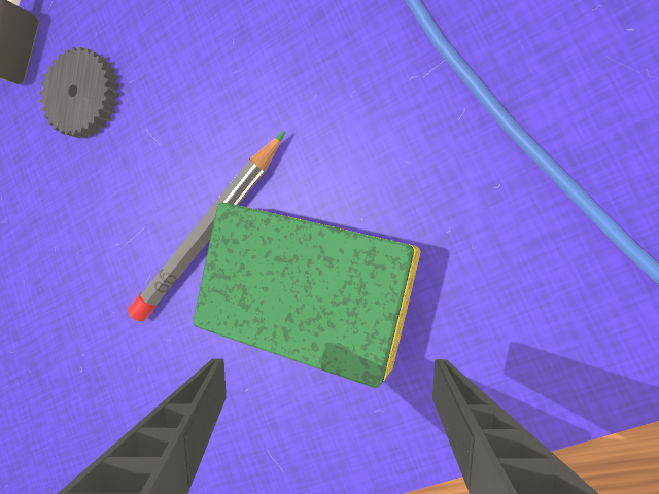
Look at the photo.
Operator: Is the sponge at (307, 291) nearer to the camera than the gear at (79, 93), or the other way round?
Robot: the sponge
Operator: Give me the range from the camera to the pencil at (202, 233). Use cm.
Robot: 21.7 centimeters
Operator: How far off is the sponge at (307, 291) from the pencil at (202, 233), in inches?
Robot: 2.7 inches
